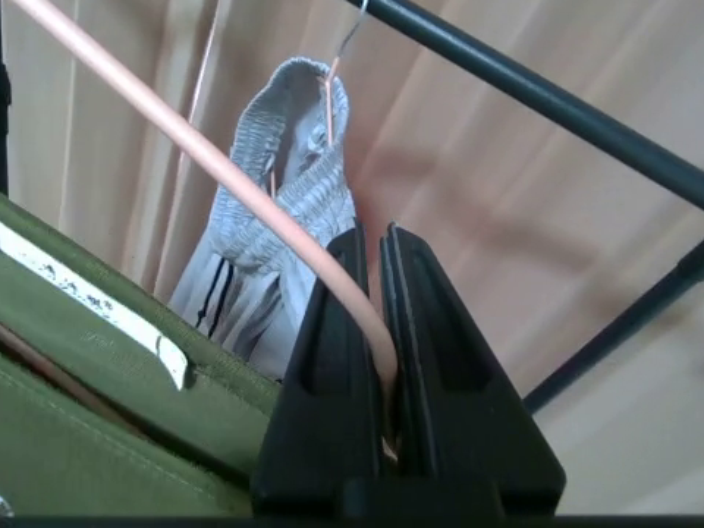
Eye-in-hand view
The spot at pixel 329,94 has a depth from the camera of 41.1cm.
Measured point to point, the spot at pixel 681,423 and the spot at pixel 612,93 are 52.5cm apart.
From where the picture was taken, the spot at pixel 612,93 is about 58.7cm away.
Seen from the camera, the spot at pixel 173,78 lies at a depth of 79.7cm.
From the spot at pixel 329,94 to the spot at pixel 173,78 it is 50.5cm.
